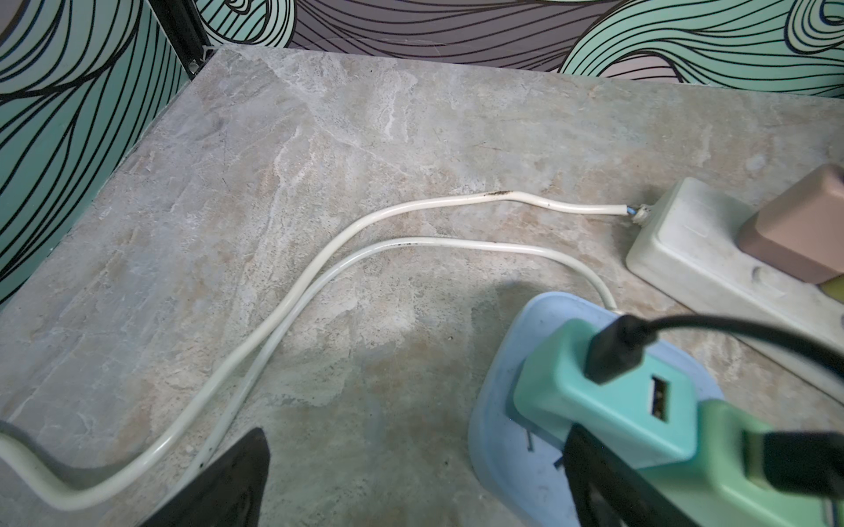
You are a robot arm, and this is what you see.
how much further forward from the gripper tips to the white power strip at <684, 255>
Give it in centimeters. 9.2 centimeters more.
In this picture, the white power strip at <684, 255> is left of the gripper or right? The answer is right.
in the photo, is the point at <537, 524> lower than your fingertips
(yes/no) Yes.
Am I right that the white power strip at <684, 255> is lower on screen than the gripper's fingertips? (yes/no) No.
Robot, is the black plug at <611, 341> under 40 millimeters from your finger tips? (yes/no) No
